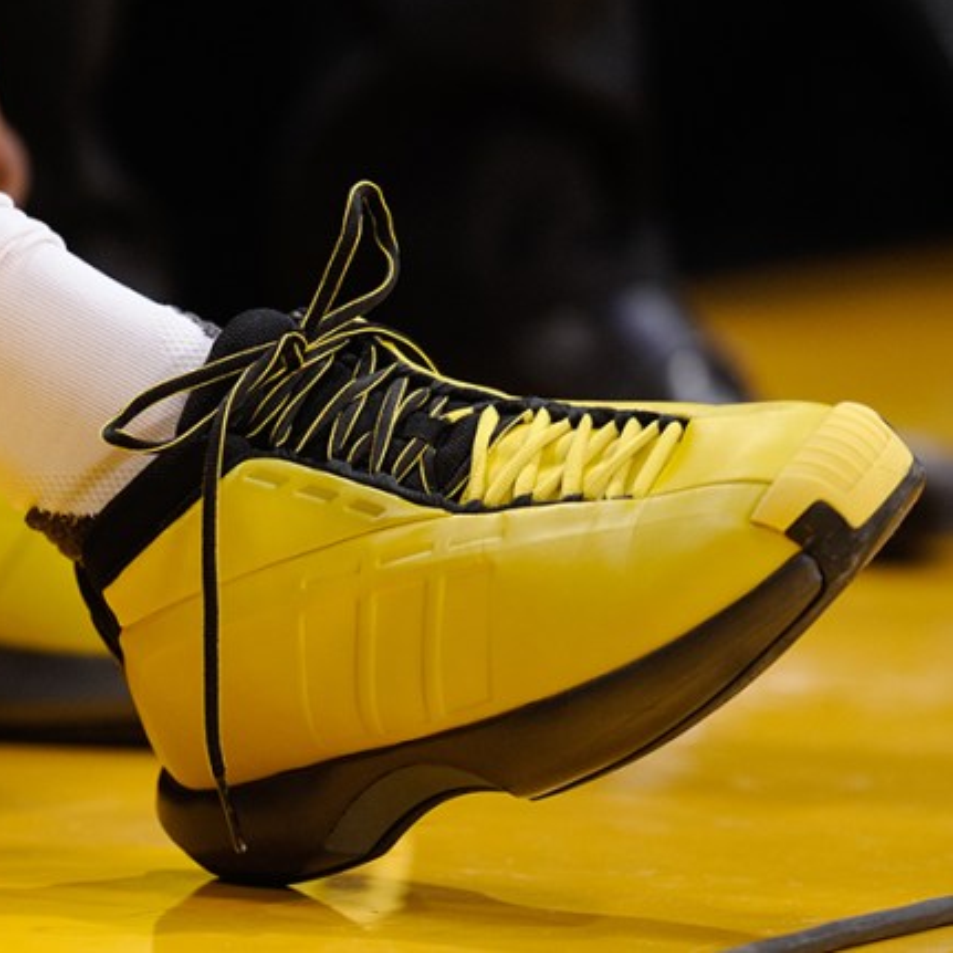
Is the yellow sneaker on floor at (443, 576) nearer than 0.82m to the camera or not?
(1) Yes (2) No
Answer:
2
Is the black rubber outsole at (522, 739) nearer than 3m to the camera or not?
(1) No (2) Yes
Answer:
2
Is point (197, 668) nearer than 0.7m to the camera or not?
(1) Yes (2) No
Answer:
2
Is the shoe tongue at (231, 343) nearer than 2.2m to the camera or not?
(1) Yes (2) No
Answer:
1
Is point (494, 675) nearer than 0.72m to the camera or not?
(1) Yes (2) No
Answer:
2
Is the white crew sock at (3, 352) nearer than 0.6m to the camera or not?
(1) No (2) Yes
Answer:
1
